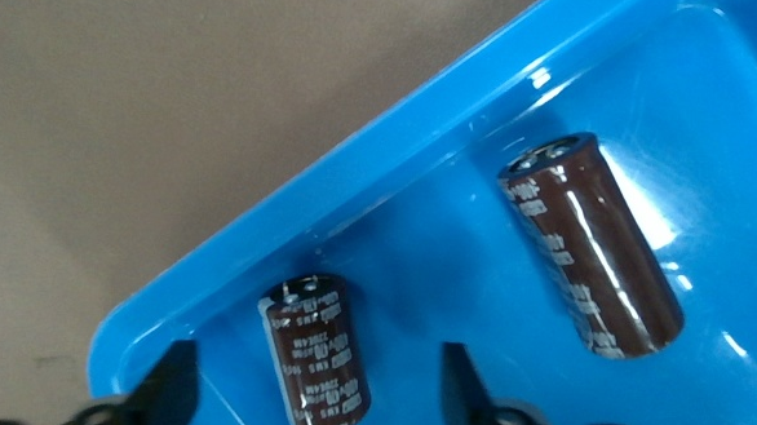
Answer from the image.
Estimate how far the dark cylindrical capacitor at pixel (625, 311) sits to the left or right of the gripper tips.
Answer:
Roughly 8.7 centimetres right for the dark cylindrical capacitor at pixel (625, 311).
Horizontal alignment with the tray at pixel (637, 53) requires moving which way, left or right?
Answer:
That's right.
